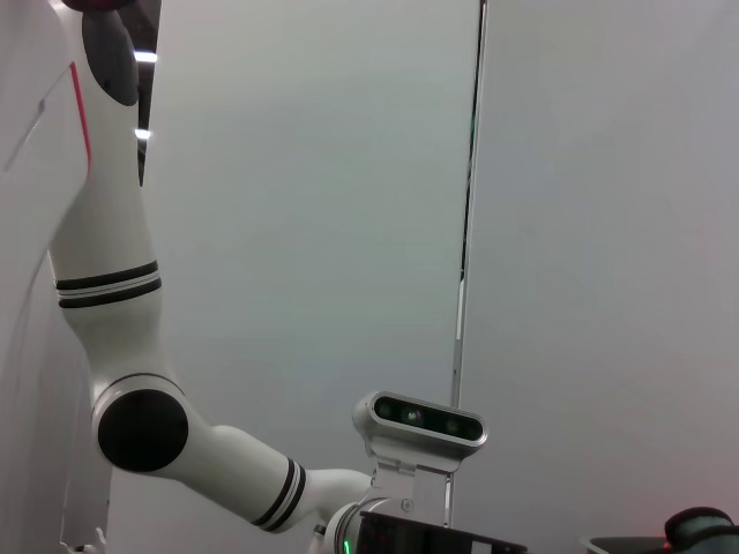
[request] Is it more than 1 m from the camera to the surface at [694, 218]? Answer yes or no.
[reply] No
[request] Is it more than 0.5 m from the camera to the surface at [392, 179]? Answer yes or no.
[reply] Yes
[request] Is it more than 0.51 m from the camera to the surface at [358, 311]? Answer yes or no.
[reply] Yes
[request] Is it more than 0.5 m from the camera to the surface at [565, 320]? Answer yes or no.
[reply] Yes
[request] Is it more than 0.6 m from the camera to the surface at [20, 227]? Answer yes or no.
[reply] No
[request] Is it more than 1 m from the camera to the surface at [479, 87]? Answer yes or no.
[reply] No
